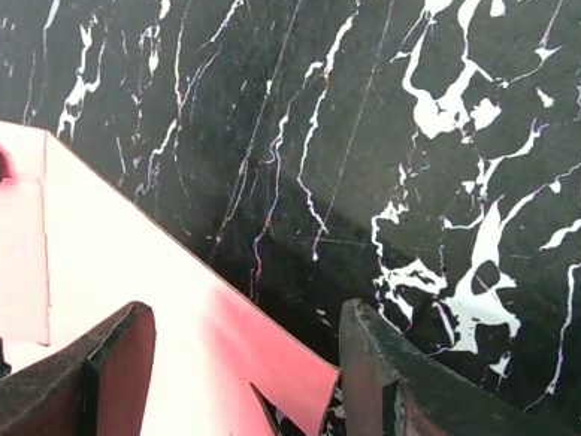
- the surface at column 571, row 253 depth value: 6.0 in.
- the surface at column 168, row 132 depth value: 10.2 in.
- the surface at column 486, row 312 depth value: 6.6 in.
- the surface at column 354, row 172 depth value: 7.7 in.
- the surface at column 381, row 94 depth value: 7.3 in.
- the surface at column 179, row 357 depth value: 7.9 in.
